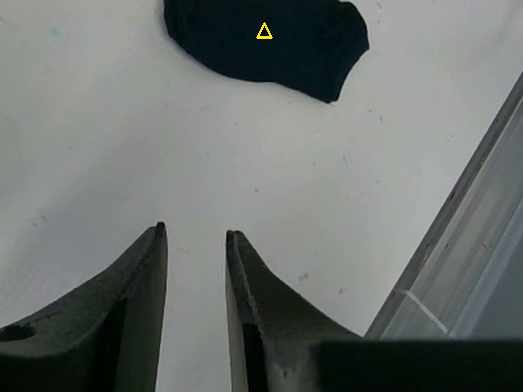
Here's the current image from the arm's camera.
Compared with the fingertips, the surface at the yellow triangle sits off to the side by 1.7in to the right.
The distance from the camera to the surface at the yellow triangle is 16.3in.
